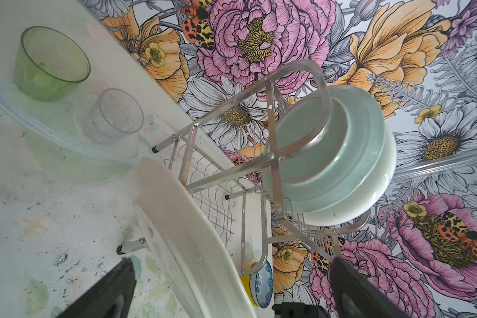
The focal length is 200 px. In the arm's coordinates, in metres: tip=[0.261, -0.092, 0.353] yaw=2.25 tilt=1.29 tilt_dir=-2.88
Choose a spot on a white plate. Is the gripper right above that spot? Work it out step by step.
White plate: at (359, 201)
Spot straight below the gripper: (9, 294)
Error right in the image ~ 0.209 m
Error up in the image ~ 0.091 m
Image right, in the arm's axes = (cos(yaw), sin(yaw)) = (cos(2.25), sin(2.25)) = (-0.628, 0.778)
Image up, in the arm's axes = (-sin(yaw), cos(yaw)) = (-0.778, -0.628)
Move = error right * image right + error up * image up = 0.209 * (-0.628, 0.778) + 0.091 * (-0.778, -0.628) = (-0.202, 0.105) m
Target = tip + move = (0.261, -0.092) + (-0.202, 0.105) = (0.059, 0.013) m
Distance to move = sqrt((-0.202)**2 + 0.105**2) = 0.228 m
Lined up (within 0.02 m)? 0.228 >= 0.02, so no
